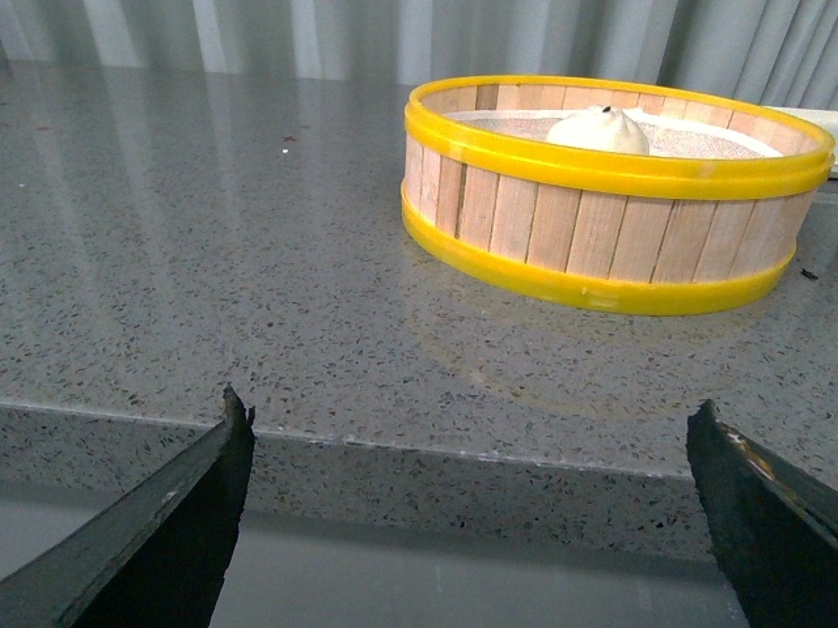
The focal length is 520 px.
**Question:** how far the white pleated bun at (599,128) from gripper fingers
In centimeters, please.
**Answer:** Approx. 22.5 centimeters

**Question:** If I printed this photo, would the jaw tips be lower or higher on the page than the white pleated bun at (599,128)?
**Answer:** Lower

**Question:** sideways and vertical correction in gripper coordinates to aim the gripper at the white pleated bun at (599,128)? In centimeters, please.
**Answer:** 8.6 centimeters right, 2.1 centimeters up

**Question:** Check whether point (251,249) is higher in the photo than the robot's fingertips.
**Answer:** Yes

